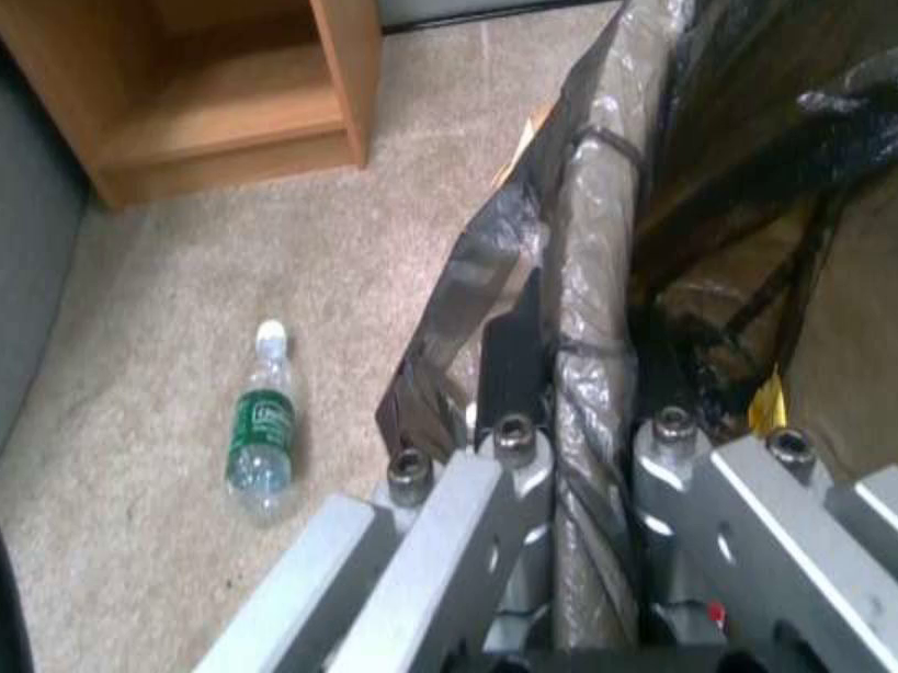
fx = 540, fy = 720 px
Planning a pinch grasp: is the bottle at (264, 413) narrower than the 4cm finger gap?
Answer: no
